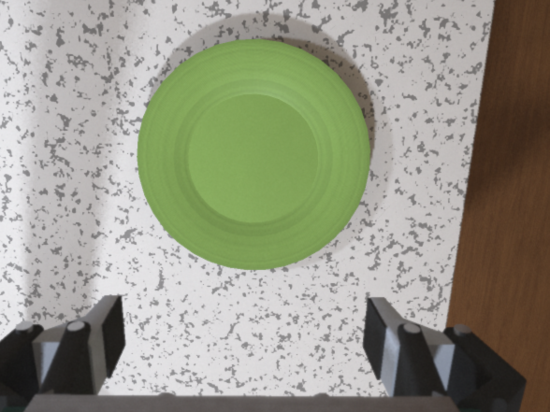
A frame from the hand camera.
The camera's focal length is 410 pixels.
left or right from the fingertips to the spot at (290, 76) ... right
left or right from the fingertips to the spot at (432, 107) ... right
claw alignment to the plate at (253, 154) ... right: 0.8 cm / up: 0.6 cm
